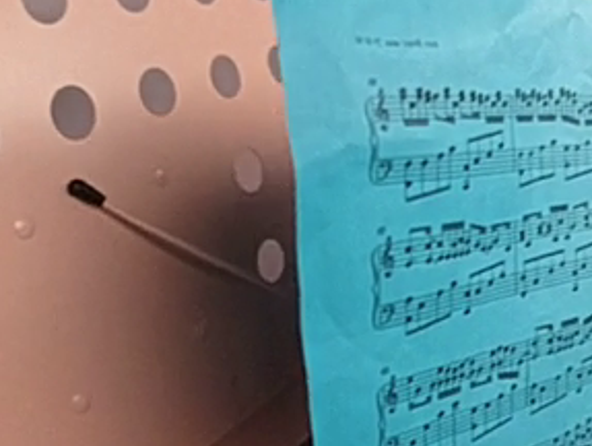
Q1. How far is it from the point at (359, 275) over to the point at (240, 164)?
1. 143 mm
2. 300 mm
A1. 1. 143 mm

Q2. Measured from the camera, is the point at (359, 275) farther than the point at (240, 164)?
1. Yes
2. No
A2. 2. No

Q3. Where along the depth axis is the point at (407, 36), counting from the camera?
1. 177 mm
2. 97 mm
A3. 1. 177 mm

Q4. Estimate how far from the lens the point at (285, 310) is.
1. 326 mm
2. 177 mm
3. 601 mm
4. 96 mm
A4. 1. 326 mm

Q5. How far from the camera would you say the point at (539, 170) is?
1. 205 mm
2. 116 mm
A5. 1. 205 mm

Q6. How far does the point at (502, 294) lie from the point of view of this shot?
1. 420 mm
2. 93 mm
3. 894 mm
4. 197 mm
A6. 4. 197 mm

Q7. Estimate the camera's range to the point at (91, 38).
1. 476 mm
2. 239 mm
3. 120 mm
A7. 2. 239 mm

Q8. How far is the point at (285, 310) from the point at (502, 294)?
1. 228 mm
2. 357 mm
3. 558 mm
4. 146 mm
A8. 4. 146 mm

